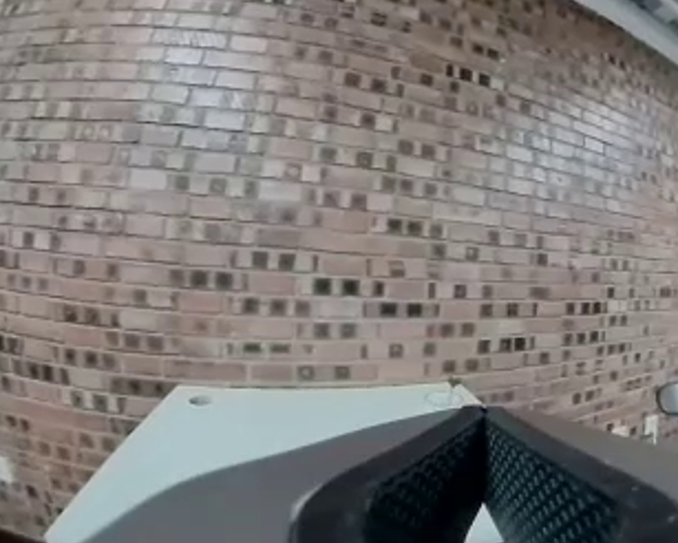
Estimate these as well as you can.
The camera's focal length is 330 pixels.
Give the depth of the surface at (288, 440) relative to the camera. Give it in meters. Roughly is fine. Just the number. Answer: 0.69
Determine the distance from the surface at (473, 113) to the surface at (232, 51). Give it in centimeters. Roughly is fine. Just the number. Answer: 76
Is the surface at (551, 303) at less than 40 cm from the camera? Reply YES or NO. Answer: NO.
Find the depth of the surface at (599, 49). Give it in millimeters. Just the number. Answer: 971
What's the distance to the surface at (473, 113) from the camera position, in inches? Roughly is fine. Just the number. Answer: 37
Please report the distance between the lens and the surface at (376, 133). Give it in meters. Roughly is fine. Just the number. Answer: 0.94
